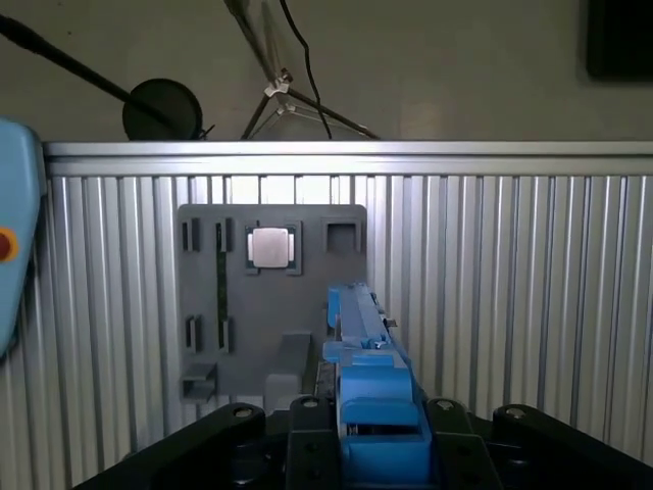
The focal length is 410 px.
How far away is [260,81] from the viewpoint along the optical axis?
1219 millimetres

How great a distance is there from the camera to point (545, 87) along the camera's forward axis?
122.1 cm

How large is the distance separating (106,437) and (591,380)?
558 millimetres

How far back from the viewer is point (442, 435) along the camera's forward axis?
0.10m

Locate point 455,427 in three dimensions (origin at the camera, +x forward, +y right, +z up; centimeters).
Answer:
(10.1, 3.3, -4.4)

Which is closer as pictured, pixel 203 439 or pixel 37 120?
pixel 203 439

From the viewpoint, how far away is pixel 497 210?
0.45 m

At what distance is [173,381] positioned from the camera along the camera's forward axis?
45.5cm

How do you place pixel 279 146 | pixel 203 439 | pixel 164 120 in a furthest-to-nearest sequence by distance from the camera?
pixel 164 120 → pixel 279 146 → pixel 203 439

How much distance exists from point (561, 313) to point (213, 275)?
389 millimetres

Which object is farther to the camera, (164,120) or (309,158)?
(164,120)

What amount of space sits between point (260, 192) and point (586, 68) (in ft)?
4.13

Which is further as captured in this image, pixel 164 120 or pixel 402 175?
pixel 164 120

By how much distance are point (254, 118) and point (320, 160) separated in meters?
0.57

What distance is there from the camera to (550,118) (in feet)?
4.03

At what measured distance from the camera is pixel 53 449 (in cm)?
46.3

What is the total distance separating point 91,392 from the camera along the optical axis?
17.92 inches

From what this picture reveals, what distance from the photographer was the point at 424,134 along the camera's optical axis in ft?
4.03

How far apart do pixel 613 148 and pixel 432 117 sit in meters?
0.85

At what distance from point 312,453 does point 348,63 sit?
1.28 meters

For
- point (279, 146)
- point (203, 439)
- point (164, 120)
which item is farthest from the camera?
point (164, 120)

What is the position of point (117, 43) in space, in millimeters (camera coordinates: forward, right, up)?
(1216, -634, 630)

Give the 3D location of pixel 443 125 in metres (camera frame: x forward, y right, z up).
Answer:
(1.227, 0.357, 0.382)
